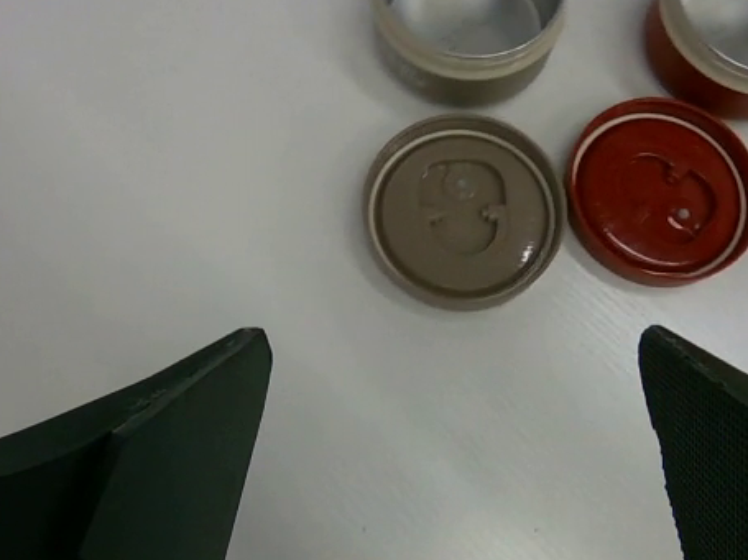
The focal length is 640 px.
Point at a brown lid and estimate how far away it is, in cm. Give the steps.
Location: (466, 207)
Endpoints: (365, 212), (564, 212)
Span in the image = 564 − 365 = 199 px
Actual span ≈ 11.4 cm
Distance = focal length × actual span ÷ span in the image = 640 × 11.4 ÷ 199 = 36.7 cm
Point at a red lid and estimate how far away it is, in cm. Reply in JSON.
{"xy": [663, 183], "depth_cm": 38.9}
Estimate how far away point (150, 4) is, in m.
0.409
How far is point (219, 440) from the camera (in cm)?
11.9
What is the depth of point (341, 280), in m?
0.363
